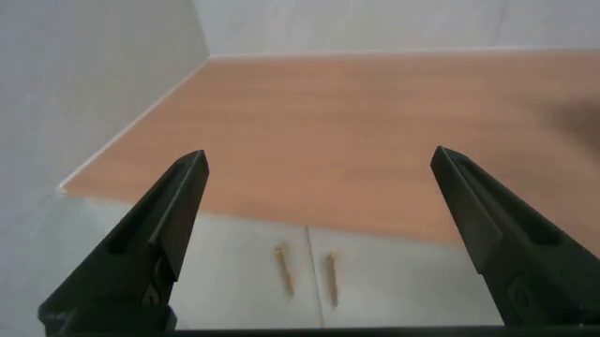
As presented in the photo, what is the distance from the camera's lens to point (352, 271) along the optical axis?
0.476m

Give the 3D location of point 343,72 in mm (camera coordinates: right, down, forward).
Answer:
(109, -250, 771)

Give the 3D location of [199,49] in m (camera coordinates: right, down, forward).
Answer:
(-0.301, -0.362, 0.896)

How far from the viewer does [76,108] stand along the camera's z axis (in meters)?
0.566

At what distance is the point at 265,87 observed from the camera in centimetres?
75.1

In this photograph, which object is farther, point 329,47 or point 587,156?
point 329,47

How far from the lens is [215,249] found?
524 millimetres

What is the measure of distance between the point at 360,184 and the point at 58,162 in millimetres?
538

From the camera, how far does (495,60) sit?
745 millimetres

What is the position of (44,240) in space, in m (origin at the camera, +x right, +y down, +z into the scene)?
(-0.457, 0.124, 0.531)

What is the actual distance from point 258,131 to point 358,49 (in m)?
0.429

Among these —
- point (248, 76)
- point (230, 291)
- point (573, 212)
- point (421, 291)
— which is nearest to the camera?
point (573, 212)

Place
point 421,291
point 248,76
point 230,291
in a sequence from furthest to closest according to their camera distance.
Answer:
1. point 248,76
2. point 230,291
3. point 421,291

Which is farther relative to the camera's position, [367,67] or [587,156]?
[367,67]

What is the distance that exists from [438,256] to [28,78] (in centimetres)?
68.0

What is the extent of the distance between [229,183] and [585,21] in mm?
856

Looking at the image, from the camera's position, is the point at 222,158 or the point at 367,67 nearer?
the point at 222,158

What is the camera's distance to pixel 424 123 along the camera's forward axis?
0.561 meters

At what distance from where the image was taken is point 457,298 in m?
0.464

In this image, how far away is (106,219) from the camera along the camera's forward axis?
54.4 cm

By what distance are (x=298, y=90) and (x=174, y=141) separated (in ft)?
0.994

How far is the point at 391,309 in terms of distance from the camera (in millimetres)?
546

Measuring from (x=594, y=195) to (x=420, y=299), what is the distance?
10.97 inches
